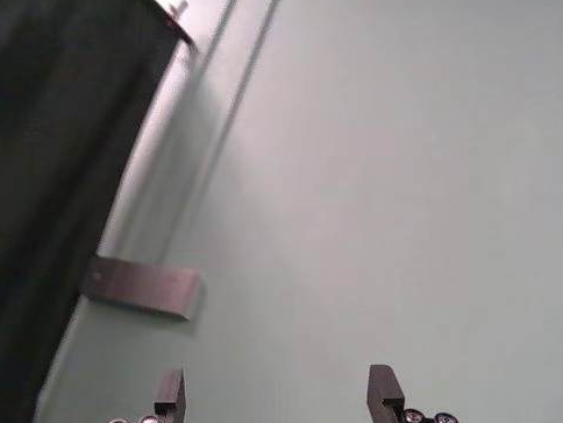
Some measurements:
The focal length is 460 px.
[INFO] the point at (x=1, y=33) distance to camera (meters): 0.811
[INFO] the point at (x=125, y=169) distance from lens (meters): 1.069
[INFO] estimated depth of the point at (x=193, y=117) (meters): 1.113
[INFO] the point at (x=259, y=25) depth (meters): 1.186
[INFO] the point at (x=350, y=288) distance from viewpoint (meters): 0.804
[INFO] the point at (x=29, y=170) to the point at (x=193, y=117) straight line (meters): 0.403
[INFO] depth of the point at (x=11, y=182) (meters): 0.838
